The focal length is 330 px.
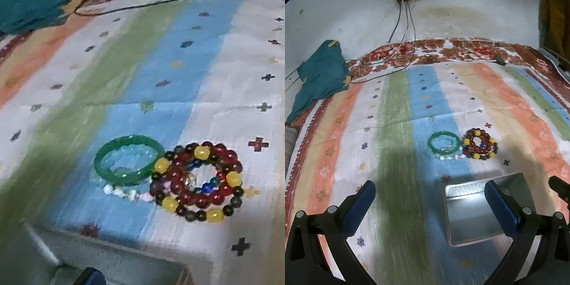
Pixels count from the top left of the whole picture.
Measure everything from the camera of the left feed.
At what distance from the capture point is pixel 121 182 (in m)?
0.320

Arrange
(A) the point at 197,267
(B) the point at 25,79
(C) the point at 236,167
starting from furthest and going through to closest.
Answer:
(B) the point at 25,79 → (C) the point at 236,167 → (A) the point at 197,267

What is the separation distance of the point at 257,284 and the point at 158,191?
4.66 inches

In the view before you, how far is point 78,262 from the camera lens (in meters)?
0.245

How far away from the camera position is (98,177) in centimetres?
34.3

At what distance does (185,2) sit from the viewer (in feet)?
2.170

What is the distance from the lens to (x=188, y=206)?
0.284 meters

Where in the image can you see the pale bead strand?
[127,194]

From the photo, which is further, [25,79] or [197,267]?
[25,79]

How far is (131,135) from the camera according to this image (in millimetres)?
367

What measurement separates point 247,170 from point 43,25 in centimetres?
71.9

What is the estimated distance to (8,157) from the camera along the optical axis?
0.415 m

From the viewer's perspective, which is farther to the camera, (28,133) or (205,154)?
(28,133)

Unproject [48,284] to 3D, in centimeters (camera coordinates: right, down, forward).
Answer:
(-8.6, 11.4, 25.6)

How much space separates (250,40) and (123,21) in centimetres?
29.2

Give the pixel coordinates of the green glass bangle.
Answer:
[127,159]

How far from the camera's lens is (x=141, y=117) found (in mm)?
398

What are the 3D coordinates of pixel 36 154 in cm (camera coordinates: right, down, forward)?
(-13.5, 1.2, 40.1)

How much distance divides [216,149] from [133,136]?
98mm
